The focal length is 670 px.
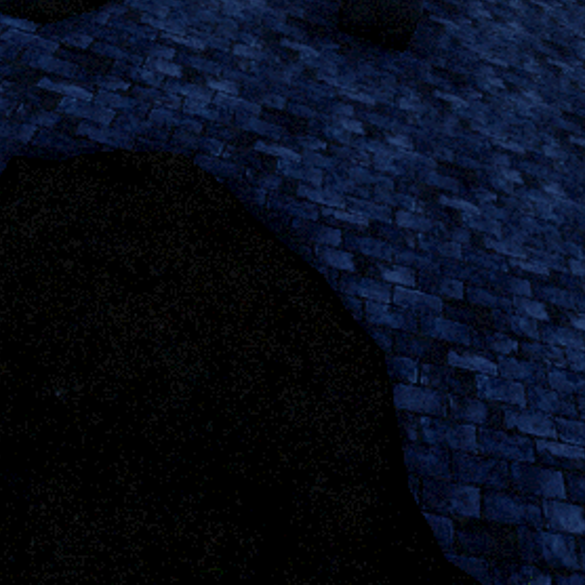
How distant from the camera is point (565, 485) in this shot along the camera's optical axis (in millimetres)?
3943

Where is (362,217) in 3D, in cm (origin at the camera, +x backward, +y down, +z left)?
(-487, -55, -54)

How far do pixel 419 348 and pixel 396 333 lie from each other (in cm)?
17

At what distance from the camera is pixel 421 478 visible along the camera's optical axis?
377cm

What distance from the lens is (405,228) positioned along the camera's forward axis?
4.92m

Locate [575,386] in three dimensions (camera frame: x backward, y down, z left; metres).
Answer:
(-4.42, 0.64, -1.94)

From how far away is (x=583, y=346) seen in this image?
15.3ft

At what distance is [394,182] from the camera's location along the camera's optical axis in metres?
5.21

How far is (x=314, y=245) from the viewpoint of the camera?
459 centimetres

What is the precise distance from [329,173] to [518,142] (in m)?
2.16

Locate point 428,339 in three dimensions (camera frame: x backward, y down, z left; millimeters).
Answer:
(-4347, 299, -905)

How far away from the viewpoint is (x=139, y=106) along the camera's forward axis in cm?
498

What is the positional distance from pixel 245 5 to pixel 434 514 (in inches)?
187

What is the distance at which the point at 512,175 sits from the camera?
224 inches

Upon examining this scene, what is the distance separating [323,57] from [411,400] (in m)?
3.43

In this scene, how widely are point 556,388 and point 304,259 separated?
6.20 ft

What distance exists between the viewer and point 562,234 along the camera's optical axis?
17.6 ft
